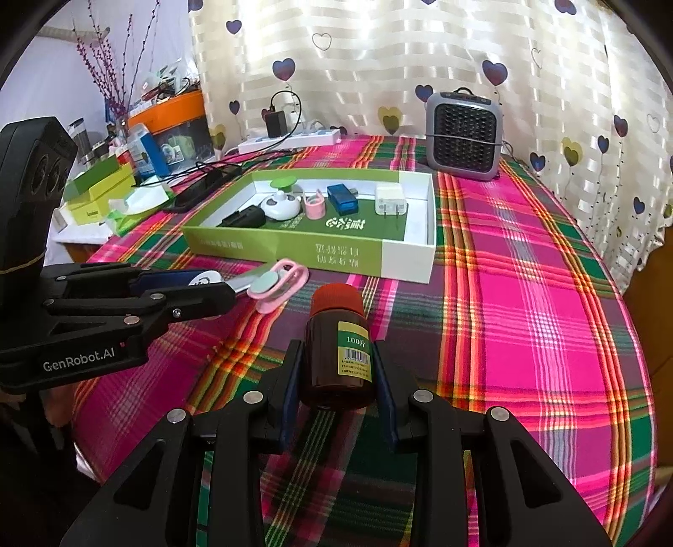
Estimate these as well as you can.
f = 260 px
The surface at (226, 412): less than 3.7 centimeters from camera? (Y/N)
N.
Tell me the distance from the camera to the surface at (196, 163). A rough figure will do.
The camera is 58 centimeters from the surface at (196, 163).
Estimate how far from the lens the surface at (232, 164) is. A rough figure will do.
I'd say 42 centimeters.
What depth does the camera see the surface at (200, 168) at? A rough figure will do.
54 centimeters.
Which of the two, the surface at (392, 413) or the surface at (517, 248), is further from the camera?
Farther: the surface at (517, 248)
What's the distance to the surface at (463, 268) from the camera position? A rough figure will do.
The surface at (463, 268) sits about 20 centimeters away.
